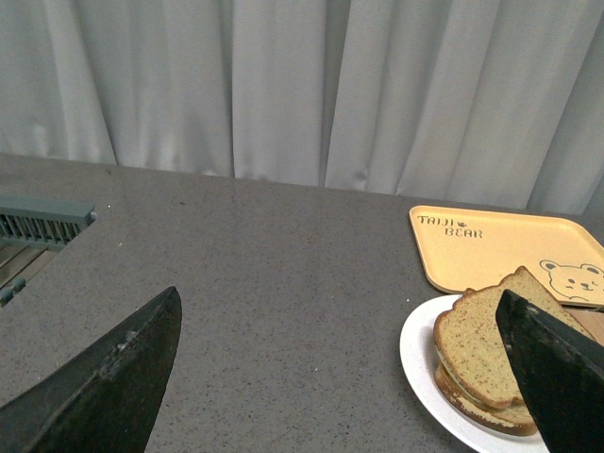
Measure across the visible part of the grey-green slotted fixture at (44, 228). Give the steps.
Physical span ≈ 8.6 cm
Endpoints: (43, 246), (48, 198)
Span in pixels = sqrt((48 - 43)^2 + (246 - 198)^2) = 48 px
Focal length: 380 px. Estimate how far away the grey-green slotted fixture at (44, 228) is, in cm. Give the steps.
Distance = focal length * physical span / span in pixels = 380 * 8.6 / 48 = 68.1 cm
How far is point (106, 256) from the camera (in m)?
0.543
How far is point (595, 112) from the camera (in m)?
0.628
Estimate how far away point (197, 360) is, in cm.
40.2
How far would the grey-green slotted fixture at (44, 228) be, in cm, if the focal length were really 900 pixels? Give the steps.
Distance = focal length * physical span / span in pixels = 900 * 8.6 / 48 = 161.2 cm
